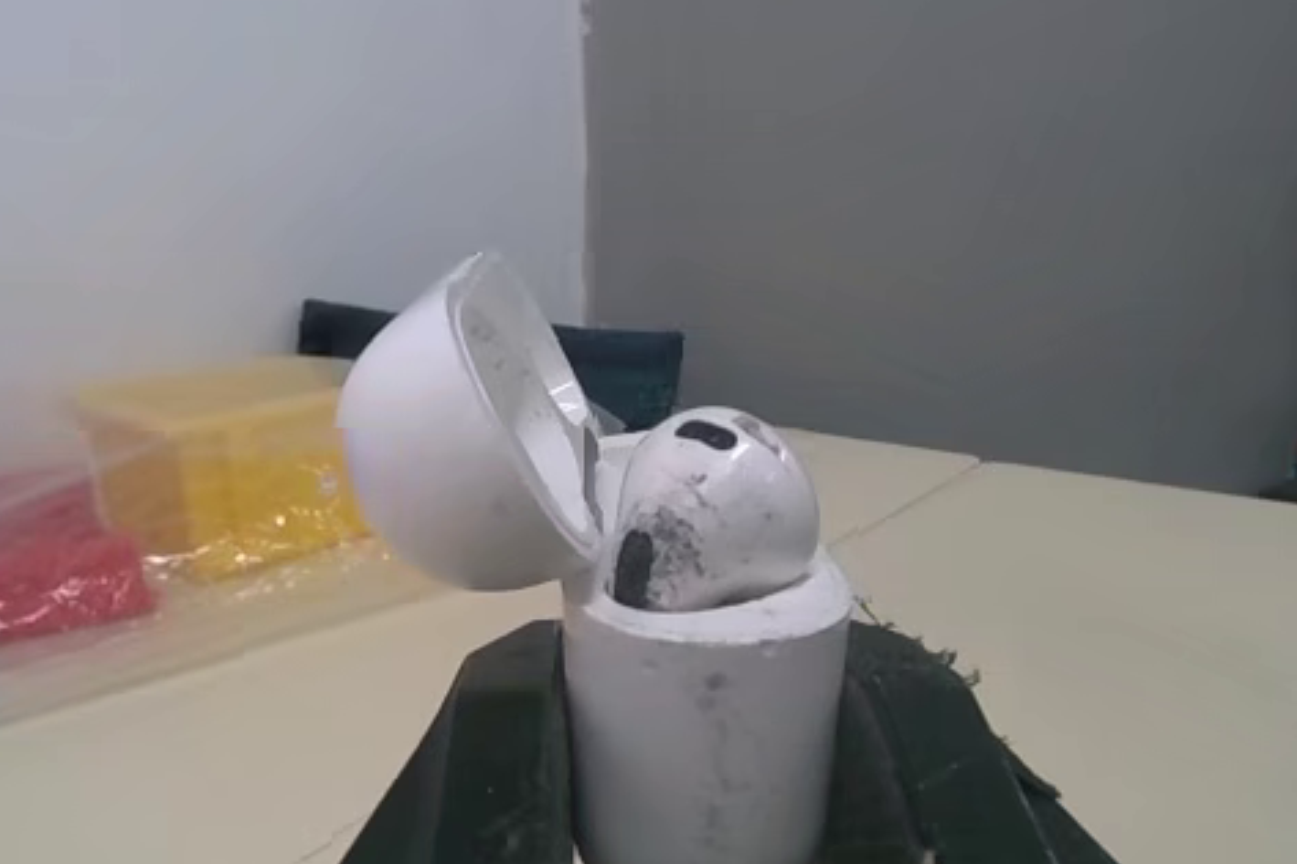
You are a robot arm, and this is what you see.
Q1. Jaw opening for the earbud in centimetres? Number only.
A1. 1.4

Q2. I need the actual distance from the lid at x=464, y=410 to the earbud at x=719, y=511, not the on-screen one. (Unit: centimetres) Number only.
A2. 1.8

